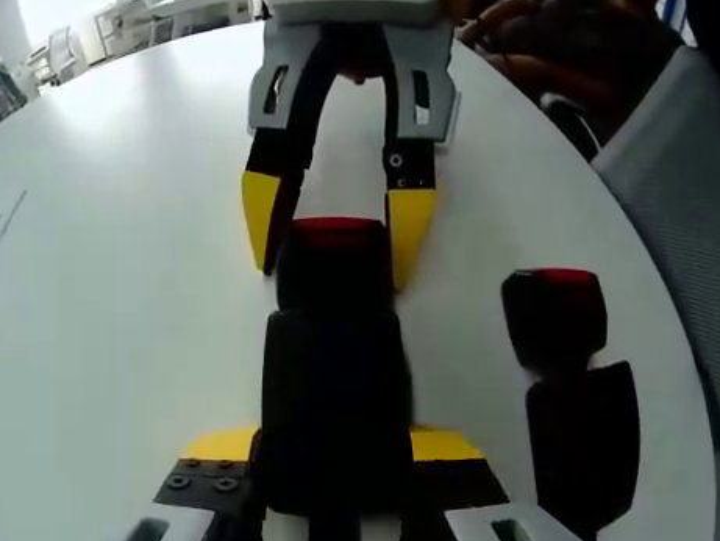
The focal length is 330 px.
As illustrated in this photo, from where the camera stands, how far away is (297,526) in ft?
0.328

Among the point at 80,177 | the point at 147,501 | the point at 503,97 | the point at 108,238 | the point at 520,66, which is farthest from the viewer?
the point at 520,66

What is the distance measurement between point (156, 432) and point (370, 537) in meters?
0.102

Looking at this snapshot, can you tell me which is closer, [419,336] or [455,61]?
[419,336]

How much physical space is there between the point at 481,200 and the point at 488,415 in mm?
133

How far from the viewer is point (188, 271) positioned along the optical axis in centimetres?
16.1

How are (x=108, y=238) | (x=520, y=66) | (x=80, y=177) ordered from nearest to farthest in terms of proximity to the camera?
(x=108, y=238) < (x=80, y=177) < (x=520, y=66)

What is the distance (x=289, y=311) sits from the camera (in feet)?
0.395

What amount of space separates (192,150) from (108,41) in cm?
440.7

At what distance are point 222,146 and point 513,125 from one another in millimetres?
258

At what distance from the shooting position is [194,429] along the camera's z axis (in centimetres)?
11.7

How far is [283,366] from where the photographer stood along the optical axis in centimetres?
10.7

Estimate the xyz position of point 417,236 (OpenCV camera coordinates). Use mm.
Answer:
(26, -15, 145)

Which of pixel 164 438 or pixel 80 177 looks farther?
pixel 80 177

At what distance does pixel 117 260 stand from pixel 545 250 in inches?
10.40

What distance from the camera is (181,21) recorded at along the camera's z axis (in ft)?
4.454

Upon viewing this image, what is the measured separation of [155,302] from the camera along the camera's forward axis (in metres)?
0.149

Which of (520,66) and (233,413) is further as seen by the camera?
(520,66)

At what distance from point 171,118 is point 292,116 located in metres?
0.195

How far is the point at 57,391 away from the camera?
0.112m

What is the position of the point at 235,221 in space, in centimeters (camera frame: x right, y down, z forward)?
(-7.2, -2.9, 18.1)

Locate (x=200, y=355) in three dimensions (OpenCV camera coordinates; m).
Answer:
(-0.073, 0.040, 0.136)

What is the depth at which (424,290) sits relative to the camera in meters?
0.163
